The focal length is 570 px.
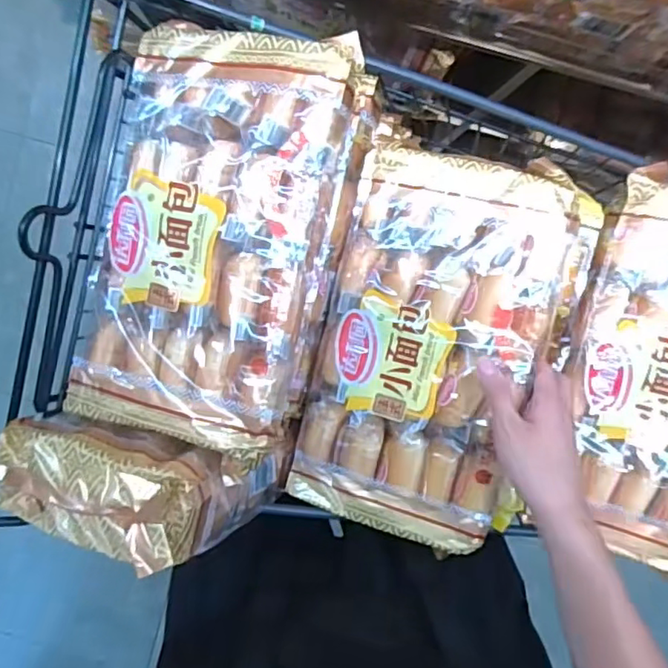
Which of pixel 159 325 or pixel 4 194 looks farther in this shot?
pixel 4 194

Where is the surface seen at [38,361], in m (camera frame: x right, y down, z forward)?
(-0.256, 0.023, 0.483)

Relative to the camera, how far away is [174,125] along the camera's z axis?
0.470 meters

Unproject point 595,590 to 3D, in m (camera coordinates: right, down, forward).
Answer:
(0.175, 0.171, 0.400)

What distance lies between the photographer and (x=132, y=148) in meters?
0.487

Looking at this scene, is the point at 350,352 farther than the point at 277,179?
Yes

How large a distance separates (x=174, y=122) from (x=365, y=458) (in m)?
0.345

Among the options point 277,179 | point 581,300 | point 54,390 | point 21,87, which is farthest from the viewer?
point 21,87

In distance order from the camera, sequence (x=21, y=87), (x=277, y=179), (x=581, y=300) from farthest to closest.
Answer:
(x=21, y=87) > (x=581, y=300) > (x=277, y=179)

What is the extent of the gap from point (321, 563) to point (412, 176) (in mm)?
376

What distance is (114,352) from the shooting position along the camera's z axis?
0.489 meters

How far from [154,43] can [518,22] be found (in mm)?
341

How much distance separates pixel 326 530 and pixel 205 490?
269 mm

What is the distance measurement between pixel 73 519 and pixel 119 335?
0.150 metres

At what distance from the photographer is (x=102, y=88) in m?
0.467

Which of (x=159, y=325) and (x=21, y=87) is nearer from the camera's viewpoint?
(x=159, y=325)

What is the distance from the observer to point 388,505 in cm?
54.3

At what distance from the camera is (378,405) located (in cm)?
53.6

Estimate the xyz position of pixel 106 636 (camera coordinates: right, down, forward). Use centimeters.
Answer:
(-64.2, 85.1, 160.9)

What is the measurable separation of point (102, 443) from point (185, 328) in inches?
4.38

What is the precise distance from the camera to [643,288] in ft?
1.824

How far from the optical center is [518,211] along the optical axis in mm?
495

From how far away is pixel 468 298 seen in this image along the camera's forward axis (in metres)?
0.515
